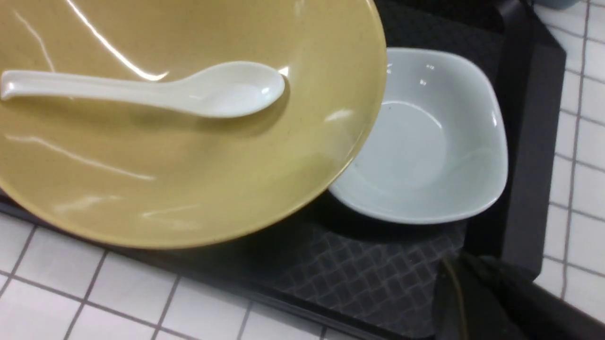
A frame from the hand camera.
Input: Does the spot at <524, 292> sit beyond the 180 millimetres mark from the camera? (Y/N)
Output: N
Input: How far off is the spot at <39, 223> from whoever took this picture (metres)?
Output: The depth is 0.275 metres.
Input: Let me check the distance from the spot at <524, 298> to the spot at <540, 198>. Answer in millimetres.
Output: Looks like 227 millimetres.
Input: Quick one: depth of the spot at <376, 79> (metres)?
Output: Roughly 0.236 metres.
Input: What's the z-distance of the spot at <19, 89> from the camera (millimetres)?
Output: The depth is 224 millimetres.
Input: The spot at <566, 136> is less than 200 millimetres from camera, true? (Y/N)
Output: N
